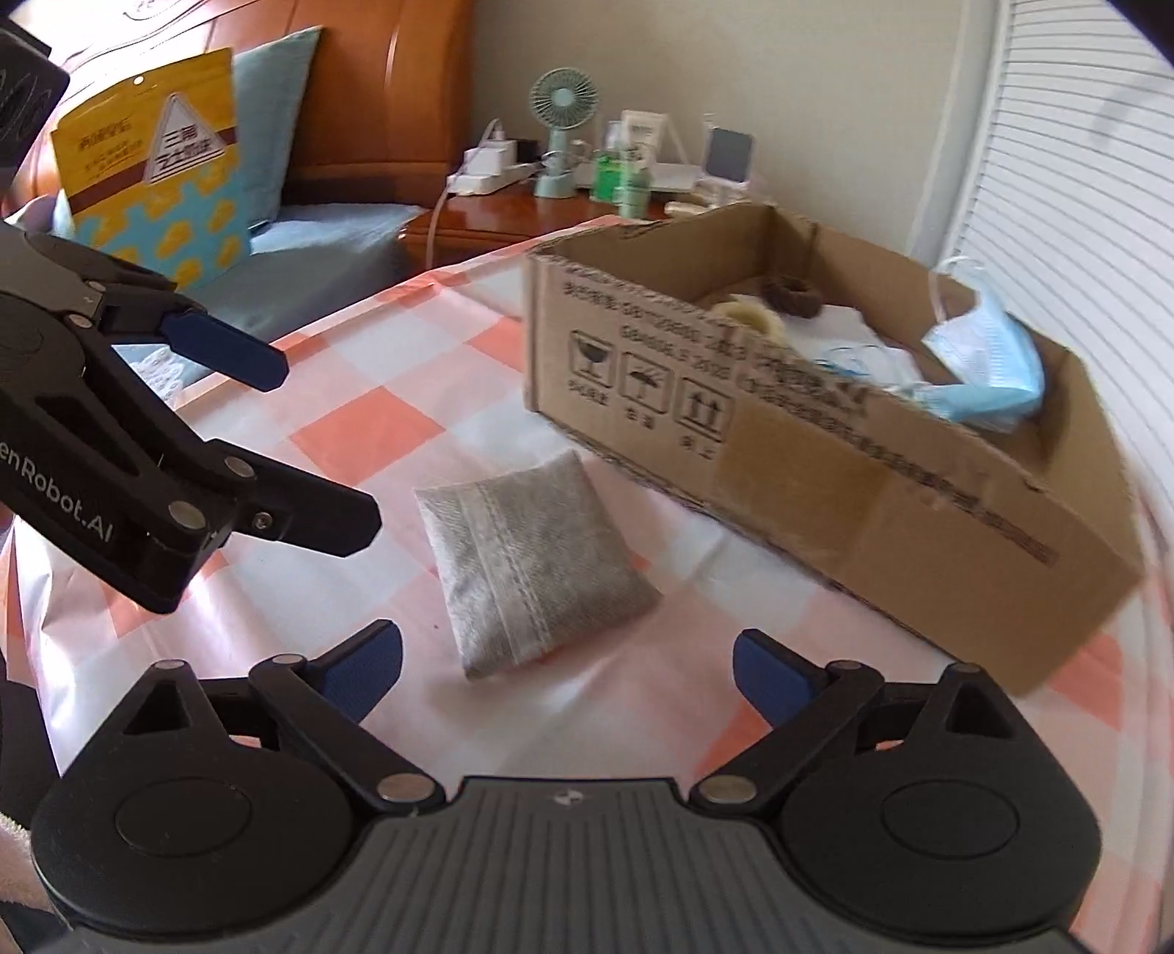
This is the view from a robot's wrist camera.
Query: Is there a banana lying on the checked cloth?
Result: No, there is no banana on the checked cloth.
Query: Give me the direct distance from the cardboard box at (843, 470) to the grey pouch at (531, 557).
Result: About 10.3 cm, straight-line.
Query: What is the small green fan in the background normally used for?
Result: Blowing air to cool someone
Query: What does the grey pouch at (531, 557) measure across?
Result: Looks like 6.2 cm.
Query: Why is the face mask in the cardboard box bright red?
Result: The face mask in the box is actually light blue, not red.
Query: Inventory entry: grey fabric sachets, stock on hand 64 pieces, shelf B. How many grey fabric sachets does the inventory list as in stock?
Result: The inventory lists 64 pieces in stock.
